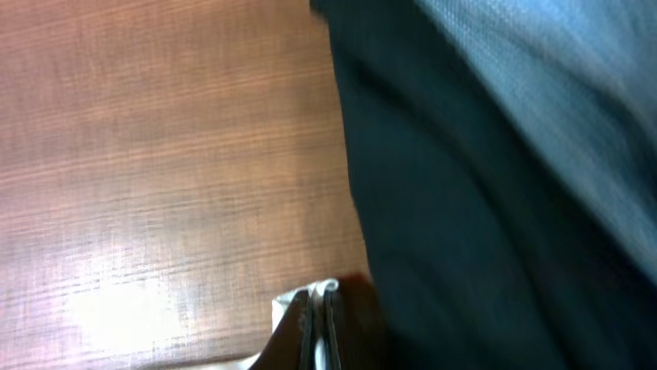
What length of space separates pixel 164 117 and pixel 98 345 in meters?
0.08

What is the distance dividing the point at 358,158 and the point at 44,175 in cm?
11.7

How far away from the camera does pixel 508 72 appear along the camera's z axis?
0.321 feet

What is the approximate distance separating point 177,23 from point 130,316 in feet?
0.36

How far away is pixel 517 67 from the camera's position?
98mm

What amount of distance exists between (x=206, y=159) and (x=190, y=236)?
27 mm

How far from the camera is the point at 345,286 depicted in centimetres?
10.0

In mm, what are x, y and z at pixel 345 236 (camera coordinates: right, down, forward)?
(6, 16, 104)

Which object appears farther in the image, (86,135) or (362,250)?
(86,135)

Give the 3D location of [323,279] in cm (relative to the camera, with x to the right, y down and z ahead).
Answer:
(0.0, 2.9, 10.2)

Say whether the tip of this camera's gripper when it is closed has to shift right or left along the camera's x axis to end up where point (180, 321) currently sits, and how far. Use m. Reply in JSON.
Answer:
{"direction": "left", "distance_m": 0.046}

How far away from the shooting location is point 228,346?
10.1 centimetres

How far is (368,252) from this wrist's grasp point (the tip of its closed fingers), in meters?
0.02

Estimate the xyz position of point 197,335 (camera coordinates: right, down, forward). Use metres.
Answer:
(-0.040, 0.047, 0.103)

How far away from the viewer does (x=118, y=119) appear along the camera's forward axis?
0.408 ft

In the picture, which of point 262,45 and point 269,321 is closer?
point 269,321

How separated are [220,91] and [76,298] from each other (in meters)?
0.09

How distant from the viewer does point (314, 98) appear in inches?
4.56

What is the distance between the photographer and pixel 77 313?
109 mm

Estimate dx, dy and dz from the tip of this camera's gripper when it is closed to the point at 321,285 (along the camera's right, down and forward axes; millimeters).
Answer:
(-1, -4, 6)

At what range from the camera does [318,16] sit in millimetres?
124

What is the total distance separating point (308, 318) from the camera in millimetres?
75

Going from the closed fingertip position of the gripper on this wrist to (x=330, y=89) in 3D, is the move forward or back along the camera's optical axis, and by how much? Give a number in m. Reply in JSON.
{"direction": "forward", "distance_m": 0.021}

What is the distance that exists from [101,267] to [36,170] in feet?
0.16
